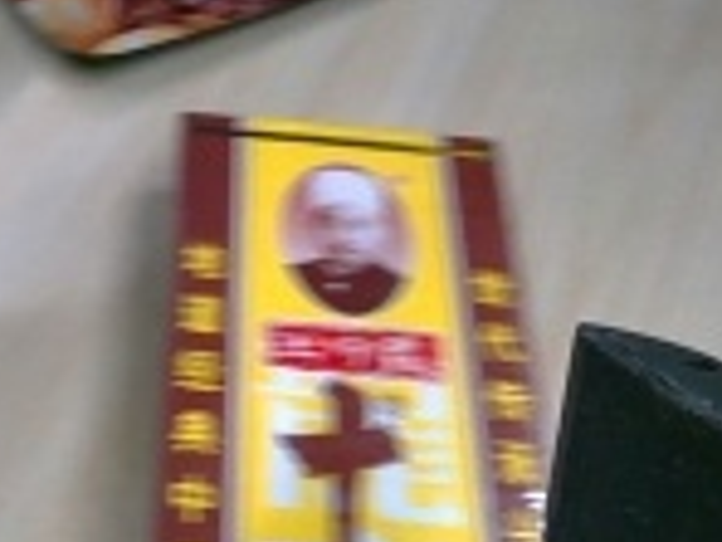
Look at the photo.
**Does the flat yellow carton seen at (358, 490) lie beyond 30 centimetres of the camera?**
No.

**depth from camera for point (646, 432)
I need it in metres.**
0.094 metres.

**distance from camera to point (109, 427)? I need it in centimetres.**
17.8 centimetres.

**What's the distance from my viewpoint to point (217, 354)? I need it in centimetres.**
16.3 centimetres.

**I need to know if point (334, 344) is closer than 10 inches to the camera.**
Yes.

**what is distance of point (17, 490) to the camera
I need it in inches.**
6.5 inches.

